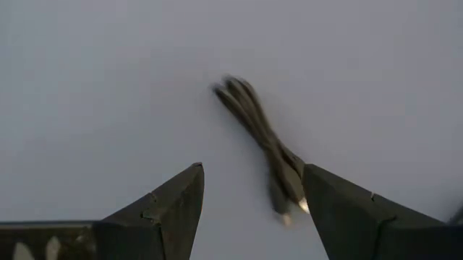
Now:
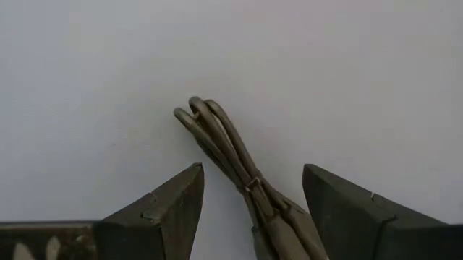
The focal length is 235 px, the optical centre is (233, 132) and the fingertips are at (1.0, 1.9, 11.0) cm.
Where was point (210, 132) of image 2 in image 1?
[241, 103]
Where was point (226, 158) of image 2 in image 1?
[251, 122]
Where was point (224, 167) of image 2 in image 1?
[249, 129]
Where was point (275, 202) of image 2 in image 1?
[287, 156]
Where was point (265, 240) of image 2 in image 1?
[278, 183]
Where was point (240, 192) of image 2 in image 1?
[259, 146]
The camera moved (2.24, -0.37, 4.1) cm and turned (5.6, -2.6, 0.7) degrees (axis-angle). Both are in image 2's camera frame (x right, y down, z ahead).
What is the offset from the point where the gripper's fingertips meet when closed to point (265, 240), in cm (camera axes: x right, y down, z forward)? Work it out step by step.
In image 1: (278, 183)
Lens distortion: small
Corrected for the turn = (278, 183) rotated by (-5.6, 2.6, -0.7) degrees = (291, 208)
Shift in y = 208 - 240 = -32 px
Pixels from centre = 208 - 132 = 76 px
Depth = (focal length * move down - pixels from centre * move ahead) / shift = (235 * (-0.37) - 76 * 4.1) / (-32) = (-86.95 - 311.6) / (-32) = -398.55 / (-32) = 12.5 cm
Right of the camera = (x - centre x) * depth / focal length = (265 - 233) * 12.5 / 235 = 1.7 cm
Down from the camera = (y - centre y) * depth / focal length = (240 - 132) * 12.5 / 235 = 5.7 cm
From the fingertips = (right, down, depth) - fingertips = (1.7, 5.7, 12.5) - (1.0, 1.9, 11.0) = (0.7, 3.8, 1.5) cm
Would closing now pinch that exact spot? no
